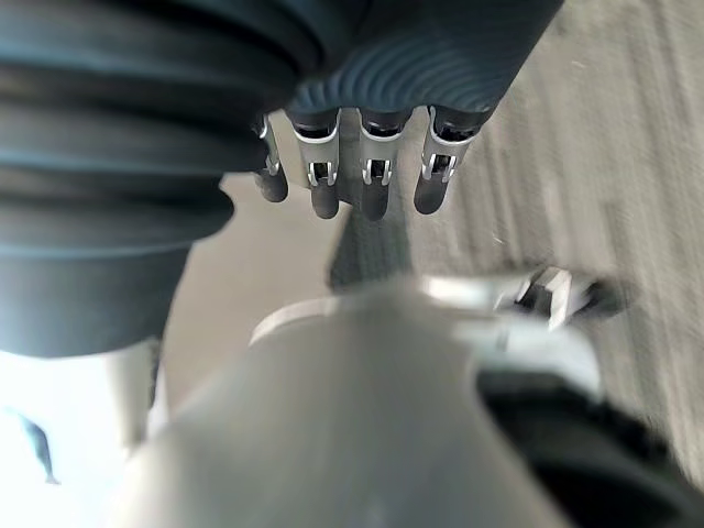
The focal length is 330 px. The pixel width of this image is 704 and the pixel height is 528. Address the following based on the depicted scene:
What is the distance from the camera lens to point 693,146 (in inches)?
17.28

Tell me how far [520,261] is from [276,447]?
54.4 cm

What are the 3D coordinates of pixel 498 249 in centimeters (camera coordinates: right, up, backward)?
(27.5, 4.9, -58.6)

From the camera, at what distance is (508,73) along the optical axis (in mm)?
72

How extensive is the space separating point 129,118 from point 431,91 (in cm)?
6.0

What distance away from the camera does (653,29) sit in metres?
0.451

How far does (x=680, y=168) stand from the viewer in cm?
44.8

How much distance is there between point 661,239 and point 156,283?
63.4cm

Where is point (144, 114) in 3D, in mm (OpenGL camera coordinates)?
(-28, 23, -46)

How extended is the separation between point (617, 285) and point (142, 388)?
0.623 metres

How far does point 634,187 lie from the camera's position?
1.574ft

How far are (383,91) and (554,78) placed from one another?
2.039 ft

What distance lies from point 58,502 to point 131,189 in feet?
0.556

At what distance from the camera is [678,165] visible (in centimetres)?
45.0

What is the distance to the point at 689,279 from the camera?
450mm

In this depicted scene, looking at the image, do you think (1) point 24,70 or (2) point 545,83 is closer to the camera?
(1) point 24,70

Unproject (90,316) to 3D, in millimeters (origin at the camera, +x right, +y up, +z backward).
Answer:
(-50, -8, -66)

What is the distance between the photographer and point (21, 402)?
0.100 m

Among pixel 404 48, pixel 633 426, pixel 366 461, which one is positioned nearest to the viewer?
pixel 404 48

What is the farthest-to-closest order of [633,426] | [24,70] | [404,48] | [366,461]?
[633,426]
[366,461]
[404,48]
[24,70]

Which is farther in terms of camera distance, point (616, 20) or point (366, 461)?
point (616, 20)

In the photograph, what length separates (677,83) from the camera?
0.444 m
